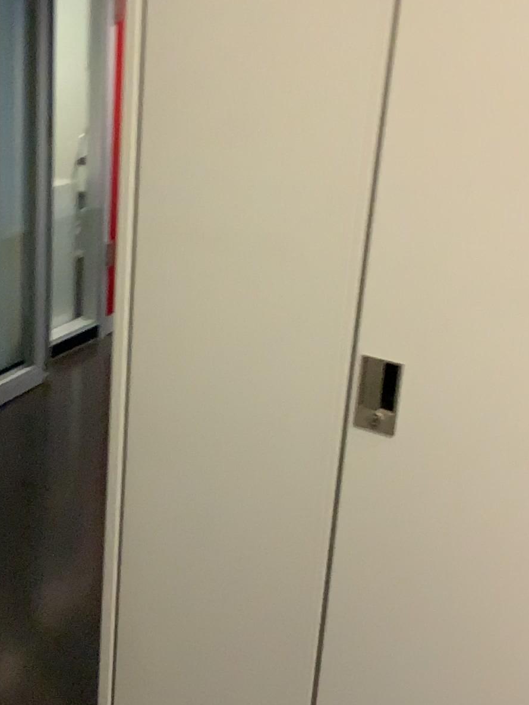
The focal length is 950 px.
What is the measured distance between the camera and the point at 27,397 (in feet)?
12.5

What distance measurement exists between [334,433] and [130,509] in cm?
51

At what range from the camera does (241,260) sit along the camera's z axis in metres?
1.71

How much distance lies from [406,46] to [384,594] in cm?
96

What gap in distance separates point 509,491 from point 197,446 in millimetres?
598

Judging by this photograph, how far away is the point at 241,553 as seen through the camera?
1.89 m

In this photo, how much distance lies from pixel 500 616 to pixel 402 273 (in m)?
0.61

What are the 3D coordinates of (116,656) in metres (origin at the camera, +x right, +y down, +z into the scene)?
(-0.33, 0.68, 2.15)

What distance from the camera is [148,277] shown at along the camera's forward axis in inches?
70.6

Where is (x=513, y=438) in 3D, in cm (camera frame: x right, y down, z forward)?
(40, 14, 156)

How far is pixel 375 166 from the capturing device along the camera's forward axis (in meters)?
1.54

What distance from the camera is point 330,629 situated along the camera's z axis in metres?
1.84

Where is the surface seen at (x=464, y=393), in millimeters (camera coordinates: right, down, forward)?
(326, 66, 1580)

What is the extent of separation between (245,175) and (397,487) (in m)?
0.61

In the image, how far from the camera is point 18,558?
276 cm

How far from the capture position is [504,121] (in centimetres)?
143

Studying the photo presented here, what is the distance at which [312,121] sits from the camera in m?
1.57
